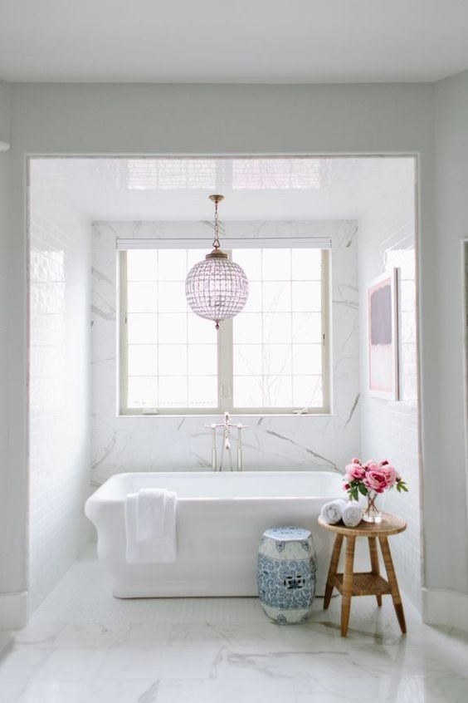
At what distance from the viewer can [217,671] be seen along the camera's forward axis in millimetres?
2543

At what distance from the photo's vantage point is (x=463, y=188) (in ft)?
9.48

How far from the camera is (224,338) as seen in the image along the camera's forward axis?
15.4 feet

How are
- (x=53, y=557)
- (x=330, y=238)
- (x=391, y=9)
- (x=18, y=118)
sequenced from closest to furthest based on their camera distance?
(x=391, y=9)
(x=18, y=118)
(x=53, y=557)
(x=330, y=238)

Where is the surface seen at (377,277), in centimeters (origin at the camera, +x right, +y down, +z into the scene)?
(100, -52, 399)

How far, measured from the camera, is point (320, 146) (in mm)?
3014

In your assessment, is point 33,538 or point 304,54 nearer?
point 304,54

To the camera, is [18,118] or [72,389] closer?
[18,118]

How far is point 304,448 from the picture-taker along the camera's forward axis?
452cm

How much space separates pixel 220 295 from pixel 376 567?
75.5 inches

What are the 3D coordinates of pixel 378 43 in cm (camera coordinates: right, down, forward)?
(66, -140, 261)

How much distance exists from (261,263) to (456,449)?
2380mm

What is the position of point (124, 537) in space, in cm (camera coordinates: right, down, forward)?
(-64, 107, 333)

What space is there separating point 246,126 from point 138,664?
2672 mm

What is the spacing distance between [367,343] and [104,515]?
223 centimetres

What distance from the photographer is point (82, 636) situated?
2.87 meters

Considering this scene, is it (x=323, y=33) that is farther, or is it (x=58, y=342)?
(x=58, y=342)

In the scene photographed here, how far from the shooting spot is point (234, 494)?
425 cm

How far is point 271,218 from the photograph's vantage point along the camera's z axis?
15.0ft

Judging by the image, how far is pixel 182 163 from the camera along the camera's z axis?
3219 millimetres

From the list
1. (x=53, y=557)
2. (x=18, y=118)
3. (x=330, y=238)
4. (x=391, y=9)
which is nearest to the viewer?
(x=391, y=9)

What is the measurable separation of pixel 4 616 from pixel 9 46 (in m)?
2.75

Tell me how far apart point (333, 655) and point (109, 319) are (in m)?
2.92
